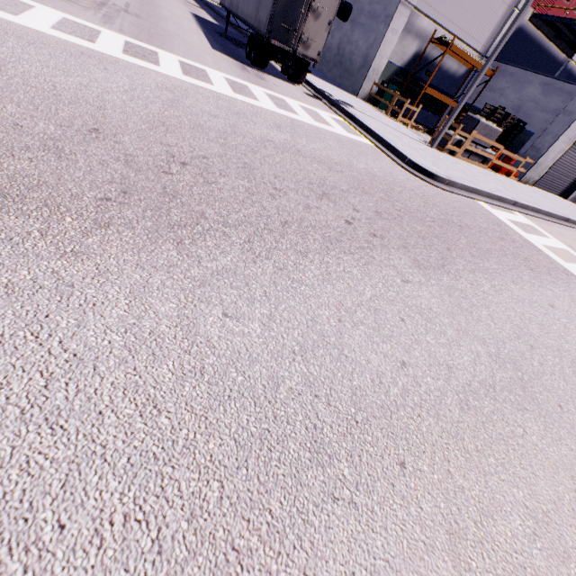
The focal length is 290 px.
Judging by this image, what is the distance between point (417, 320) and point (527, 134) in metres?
21.4

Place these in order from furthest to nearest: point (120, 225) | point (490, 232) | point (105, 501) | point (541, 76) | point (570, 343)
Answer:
point (541, 76) > point (490, 232) > point (570, 343) > point (120, 225) > point (105, 501)

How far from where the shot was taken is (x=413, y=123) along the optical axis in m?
19.4

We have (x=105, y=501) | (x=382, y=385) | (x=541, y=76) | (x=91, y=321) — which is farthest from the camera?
(x=541, y=76)

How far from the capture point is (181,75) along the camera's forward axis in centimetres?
765

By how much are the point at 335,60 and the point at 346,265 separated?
953 inches

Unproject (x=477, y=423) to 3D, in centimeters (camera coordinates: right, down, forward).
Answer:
(172, 123, 261)

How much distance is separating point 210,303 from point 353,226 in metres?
3.05

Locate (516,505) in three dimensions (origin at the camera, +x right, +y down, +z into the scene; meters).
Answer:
(1.71, 1.63, 2.16)

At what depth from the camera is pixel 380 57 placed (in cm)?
1747

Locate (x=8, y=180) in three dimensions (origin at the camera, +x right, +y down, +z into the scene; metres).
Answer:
(-2.57, -0.99, 2.65)

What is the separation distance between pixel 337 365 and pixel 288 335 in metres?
0.50

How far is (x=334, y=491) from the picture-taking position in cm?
177

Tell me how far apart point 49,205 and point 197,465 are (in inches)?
103

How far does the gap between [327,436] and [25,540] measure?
159 cm

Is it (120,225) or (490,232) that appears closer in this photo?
(120,225)

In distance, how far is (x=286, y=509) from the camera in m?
1.62

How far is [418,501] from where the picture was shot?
192 cm

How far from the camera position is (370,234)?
473 cm

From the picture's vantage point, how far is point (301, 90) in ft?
45.2

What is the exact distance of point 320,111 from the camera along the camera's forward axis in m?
11.6

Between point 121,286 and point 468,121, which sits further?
point 468,121
